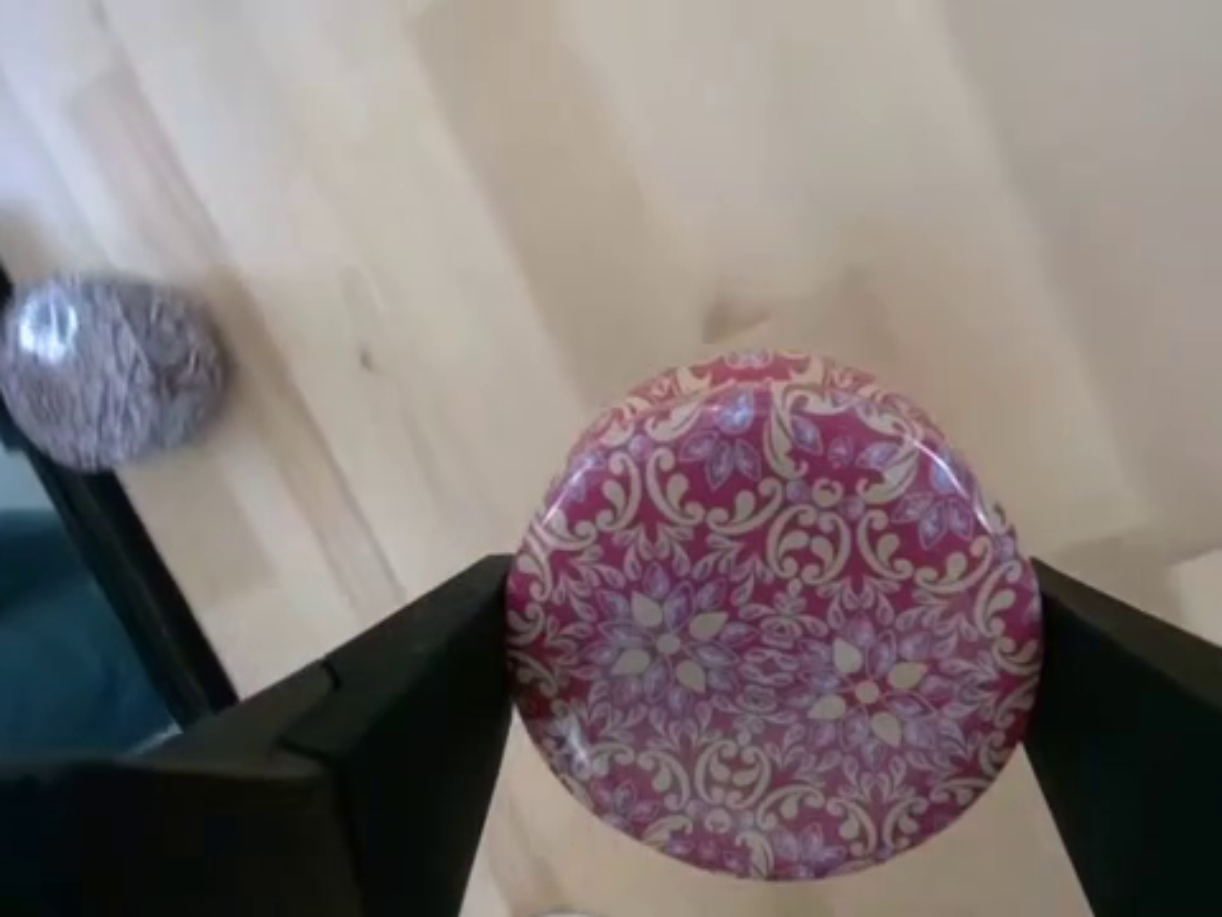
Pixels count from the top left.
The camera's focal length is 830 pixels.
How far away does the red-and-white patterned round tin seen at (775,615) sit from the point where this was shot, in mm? Its depth is about 89 mm.
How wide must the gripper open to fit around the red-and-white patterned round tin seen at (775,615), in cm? Just about 5.8 cm.
